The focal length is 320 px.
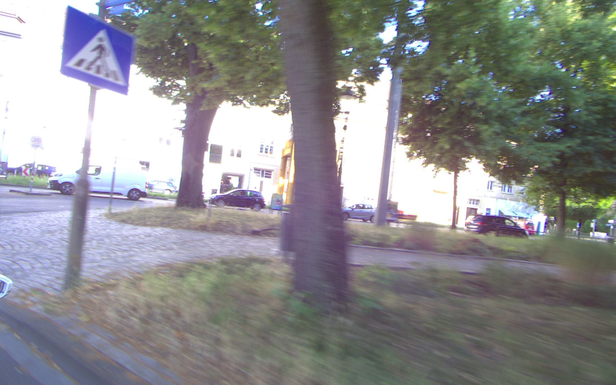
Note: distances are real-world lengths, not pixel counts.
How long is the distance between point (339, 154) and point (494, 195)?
54.3 m

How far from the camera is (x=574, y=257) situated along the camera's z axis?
4.54m

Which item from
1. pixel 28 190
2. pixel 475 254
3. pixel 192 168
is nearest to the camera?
pixel 475 254

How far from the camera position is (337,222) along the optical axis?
2972 millimetres

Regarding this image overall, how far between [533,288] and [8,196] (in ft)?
60.2

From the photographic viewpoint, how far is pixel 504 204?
1966 inches

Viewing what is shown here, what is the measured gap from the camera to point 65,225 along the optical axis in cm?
740

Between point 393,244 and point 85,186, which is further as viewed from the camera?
point 85,186

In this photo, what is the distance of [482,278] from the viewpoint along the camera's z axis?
4.88 metres

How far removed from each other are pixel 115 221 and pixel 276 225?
4.26 meters

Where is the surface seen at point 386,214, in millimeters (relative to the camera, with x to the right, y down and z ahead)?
(3067, 501, 12646)

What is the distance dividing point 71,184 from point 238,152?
27.5 m

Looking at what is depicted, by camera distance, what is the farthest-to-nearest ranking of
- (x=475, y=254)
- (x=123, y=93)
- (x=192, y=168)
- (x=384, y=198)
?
(x=384, y=198) > (x=192, y=168) > (x=475, y=254) > (x=123, y=93)

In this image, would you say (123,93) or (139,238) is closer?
(123,93)

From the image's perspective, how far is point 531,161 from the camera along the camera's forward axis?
12053mm

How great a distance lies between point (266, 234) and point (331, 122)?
563cm

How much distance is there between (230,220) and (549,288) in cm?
730

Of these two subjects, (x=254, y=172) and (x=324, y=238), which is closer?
(x=324, y=238)

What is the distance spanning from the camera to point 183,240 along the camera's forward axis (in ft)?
22.1

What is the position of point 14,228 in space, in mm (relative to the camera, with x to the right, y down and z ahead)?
(-6245, 562, 6709)

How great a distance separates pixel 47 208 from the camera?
1153cm

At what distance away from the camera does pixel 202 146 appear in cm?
1106

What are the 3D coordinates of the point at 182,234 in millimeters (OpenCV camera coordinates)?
(-2952, 753, 7373)
